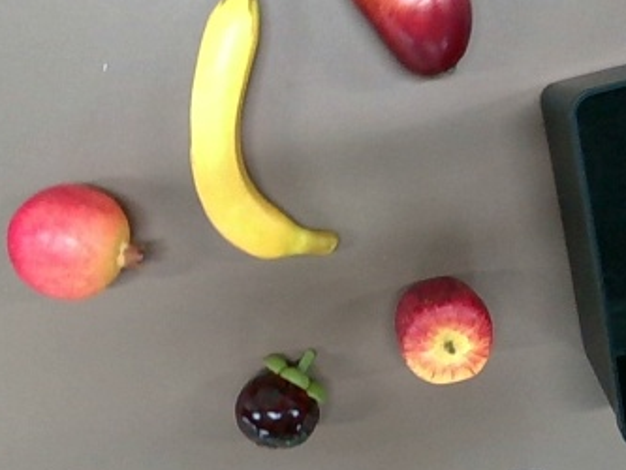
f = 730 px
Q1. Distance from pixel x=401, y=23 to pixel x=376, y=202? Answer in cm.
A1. 13.8 centimetres

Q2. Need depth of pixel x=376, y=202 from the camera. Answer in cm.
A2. 52.3 centimetres

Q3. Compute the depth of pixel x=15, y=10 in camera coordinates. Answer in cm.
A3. 48.7 centimetres

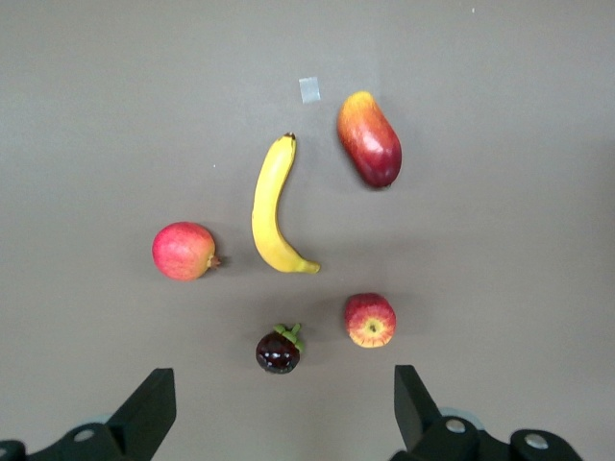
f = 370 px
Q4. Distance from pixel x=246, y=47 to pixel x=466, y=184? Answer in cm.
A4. 34.2 centimetres

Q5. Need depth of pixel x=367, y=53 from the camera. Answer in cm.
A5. 47.4 centimetres

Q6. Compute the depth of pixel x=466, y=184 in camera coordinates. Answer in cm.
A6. 50.4 centimetres

